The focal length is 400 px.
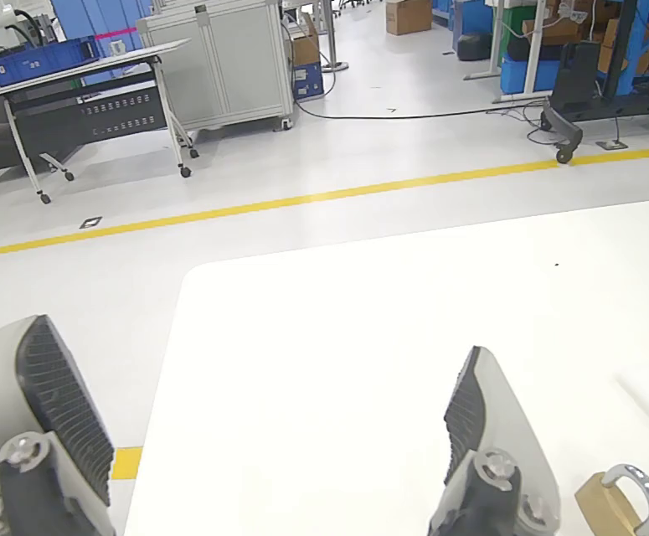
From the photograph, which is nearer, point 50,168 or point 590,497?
point 590,497

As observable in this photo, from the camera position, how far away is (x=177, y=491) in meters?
0.271

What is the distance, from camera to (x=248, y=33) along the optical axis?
2.853 metres

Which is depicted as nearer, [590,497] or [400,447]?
[590,497]

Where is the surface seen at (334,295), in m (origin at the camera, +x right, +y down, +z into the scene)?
(0.011, 0.029, 0.435)

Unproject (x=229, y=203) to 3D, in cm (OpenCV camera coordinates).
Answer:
(-54.5, -37.3, 233.8)

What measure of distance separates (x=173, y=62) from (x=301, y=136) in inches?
40.07

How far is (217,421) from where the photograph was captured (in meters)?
0.318

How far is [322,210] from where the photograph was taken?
2.131 metres

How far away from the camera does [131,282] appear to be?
1811 millimetres

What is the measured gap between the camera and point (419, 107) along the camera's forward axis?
318.3 cm

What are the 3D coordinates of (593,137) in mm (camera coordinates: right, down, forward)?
(1473, -708, 2429)

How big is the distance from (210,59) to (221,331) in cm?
299.9

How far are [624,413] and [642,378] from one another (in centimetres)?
4.2

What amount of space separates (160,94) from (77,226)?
0.985m

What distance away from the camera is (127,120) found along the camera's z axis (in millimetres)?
2683

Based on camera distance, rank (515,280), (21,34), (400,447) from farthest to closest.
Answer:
(21,34), (515,280), (400,447)

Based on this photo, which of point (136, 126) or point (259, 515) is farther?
point (136, 126)

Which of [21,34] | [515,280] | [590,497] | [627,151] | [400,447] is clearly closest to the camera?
[590,497]

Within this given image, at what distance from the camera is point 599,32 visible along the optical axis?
2.644 metres

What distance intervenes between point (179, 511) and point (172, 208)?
2.311 m

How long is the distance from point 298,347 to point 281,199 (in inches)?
77.21

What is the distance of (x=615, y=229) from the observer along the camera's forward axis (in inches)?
19.15
